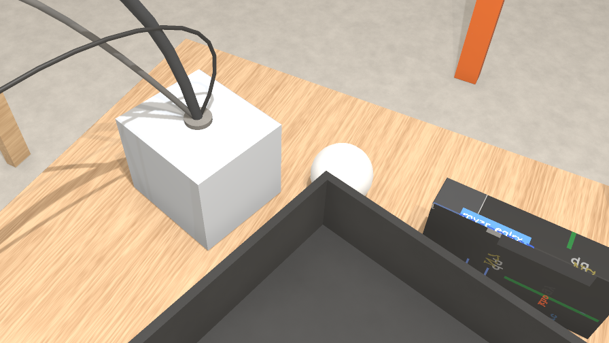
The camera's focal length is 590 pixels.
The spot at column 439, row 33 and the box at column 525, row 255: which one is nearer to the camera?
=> box at column 525, row 255
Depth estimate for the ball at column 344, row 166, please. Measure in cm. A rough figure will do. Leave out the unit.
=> 59
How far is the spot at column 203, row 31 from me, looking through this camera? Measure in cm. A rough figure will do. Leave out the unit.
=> 235
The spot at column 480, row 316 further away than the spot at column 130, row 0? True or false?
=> true
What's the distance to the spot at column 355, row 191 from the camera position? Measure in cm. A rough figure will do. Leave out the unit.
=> 55
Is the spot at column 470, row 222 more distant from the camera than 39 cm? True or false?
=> true
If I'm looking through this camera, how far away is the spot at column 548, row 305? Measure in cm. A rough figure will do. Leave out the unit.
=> 54
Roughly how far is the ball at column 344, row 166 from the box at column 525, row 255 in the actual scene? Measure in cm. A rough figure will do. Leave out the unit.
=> 19
